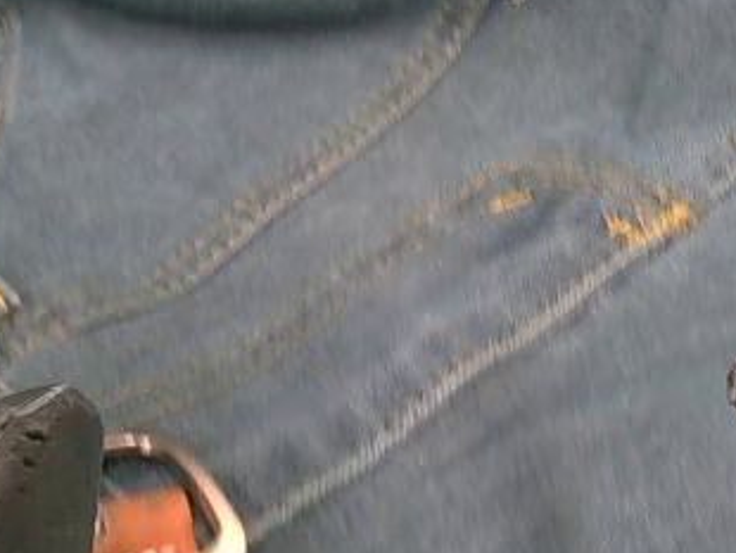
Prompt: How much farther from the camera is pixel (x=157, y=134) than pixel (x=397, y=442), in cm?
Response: 6.9 cm

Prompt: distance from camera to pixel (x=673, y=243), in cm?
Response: 20.1 cm

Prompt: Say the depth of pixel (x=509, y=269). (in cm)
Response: 20.1 cm

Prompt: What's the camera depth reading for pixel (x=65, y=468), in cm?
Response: 8.8 cm

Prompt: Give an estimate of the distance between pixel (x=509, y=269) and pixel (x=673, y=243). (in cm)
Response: 3.6 cm

